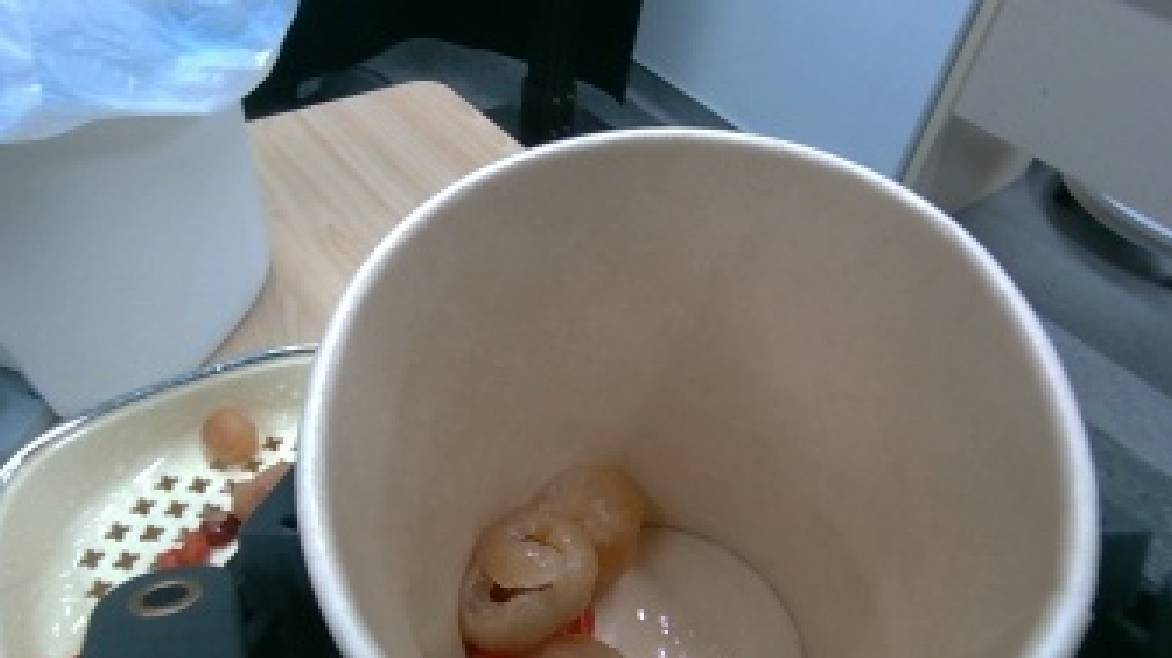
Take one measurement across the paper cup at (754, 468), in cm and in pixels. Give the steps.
Physical span ≈ 7.0 cm
Edge pixels: (299, 468), (1089, 468)
Span in pixels = 1089 - 299 = 790 px
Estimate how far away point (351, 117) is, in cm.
64.2
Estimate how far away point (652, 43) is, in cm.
185.5
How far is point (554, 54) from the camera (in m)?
1.624
